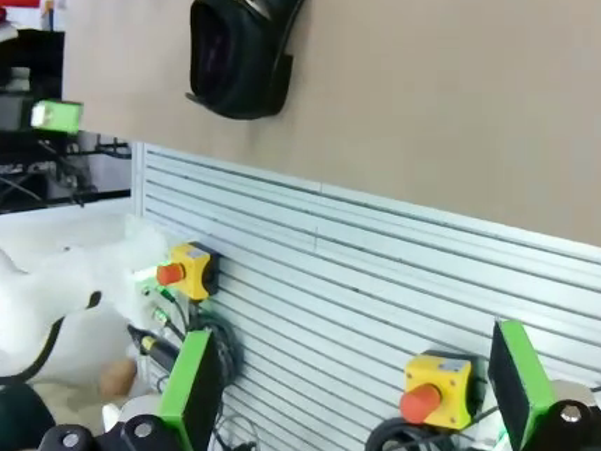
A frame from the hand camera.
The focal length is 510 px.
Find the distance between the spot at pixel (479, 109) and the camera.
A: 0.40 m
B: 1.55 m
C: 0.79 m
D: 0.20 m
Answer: A
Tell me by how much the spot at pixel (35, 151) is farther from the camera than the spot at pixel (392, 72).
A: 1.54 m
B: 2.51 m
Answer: B
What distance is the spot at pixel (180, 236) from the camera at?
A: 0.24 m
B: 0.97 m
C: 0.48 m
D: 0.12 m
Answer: B
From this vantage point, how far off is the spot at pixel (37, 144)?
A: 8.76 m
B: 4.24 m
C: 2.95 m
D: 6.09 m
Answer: C
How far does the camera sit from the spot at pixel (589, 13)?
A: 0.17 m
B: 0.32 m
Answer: B
